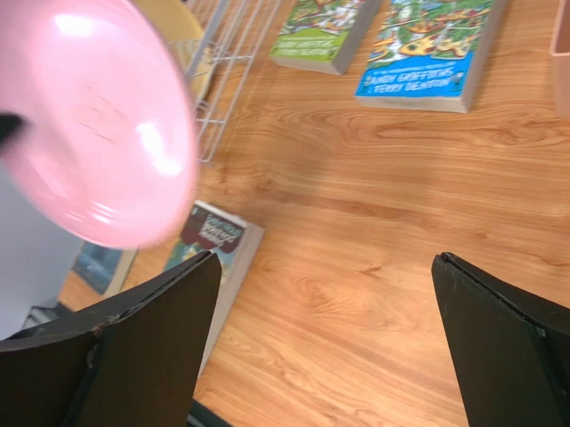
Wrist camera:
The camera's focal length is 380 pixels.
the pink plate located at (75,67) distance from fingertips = 25.5 cm
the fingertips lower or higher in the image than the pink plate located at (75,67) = lower
